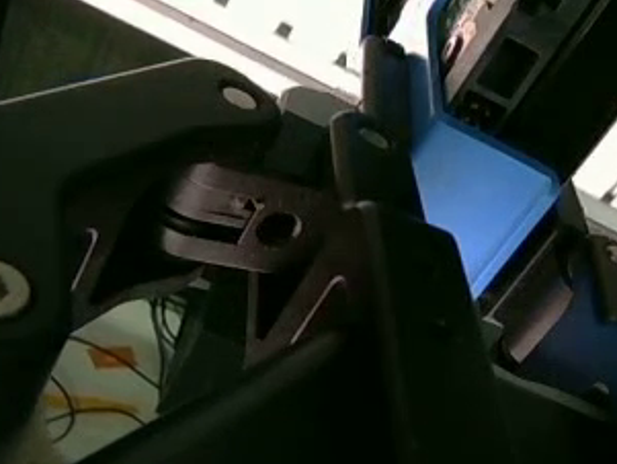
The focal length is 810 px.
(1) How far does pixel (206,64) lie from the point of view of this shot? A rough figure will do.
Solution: 11 cm
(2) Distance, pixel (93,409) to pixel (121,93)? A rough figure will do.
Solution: 164 cm
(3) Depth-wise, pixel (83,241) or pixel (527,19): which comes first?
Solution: Pixel (83,241)
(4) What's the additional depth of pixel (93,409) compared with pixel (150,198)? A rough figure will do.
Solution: 155 cm
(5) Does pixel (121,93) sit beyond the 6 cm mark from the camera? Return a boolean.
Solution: True
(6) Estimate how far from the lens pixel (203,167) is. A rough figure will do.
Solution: 11 cm
